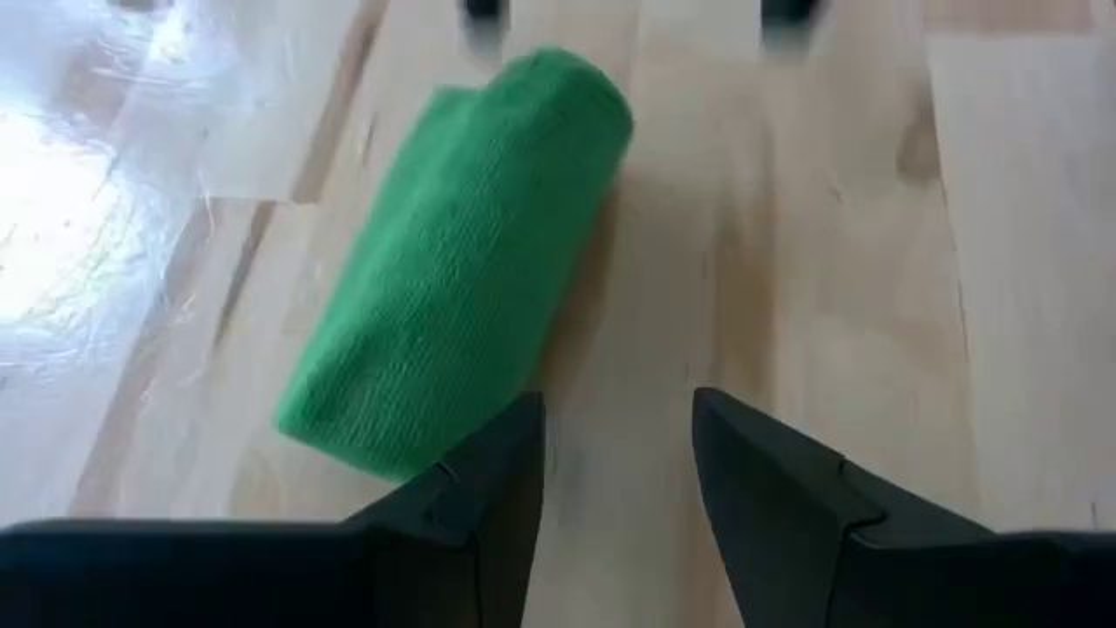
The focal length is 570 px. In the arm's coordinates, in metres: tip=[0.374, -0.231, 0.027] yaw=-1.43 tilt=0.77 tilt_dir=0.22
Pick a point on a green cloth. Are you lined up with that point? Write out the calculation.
Green cloth: pixel (421, 354)
Where the gripper would land if lowered vertically: (614, 450)
Gap right in the picture ≈ -0.039 m
Gap up in the picture ≈ 0.015 m
Picture right, in the arm's axes = (cos(yaw), sin(yaw)) = (cos(-1.43), sin(-1.43)) = (0.140, -0.990)
Picture up, in the arm's axes = (-sin(yaw), cos(yaw)) = (0.990, 0.140)
Move = gap right × picture right + gap up × picture up = -0.039 × (0.140, -0.990) + 0.015 × (0.990, 0.140) = (0.009, 0.041) m
Goal = tip + move = (0.374, -0.231) + (0.009, 0.041) = (0.383, -0.190) m
Length of the move = √(0.009² + 0.041²) = 0.042 m
Lined up (within 0.02 m)? 0.042 ≥ 0.02, so no
